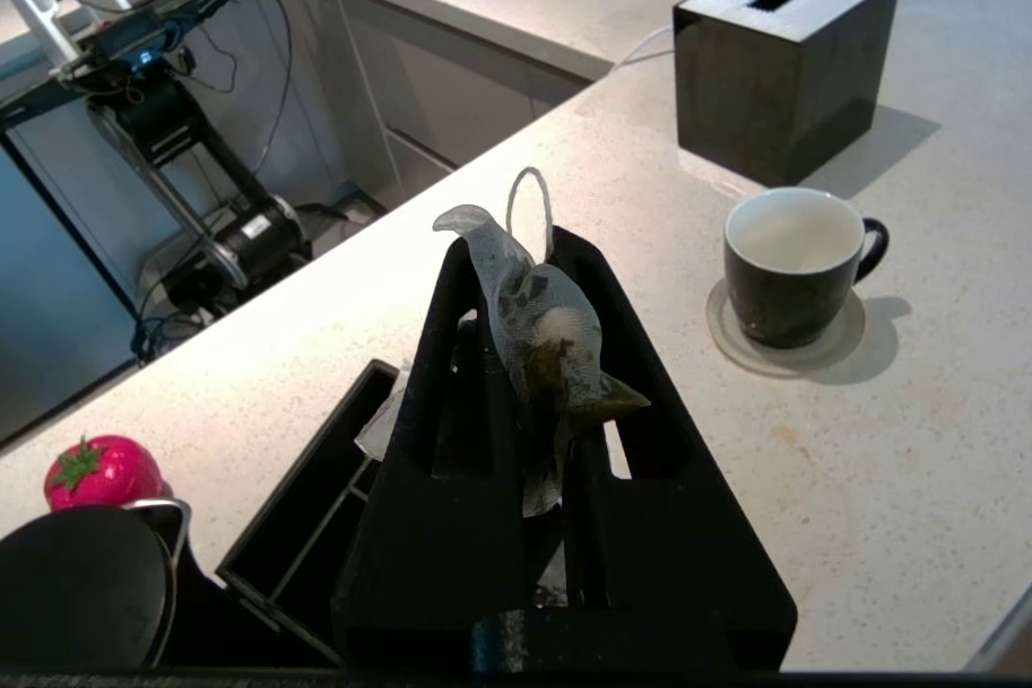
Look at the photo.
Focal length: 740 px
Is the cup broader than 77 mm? yes
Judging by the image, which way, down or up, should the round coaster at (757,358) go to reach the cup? up
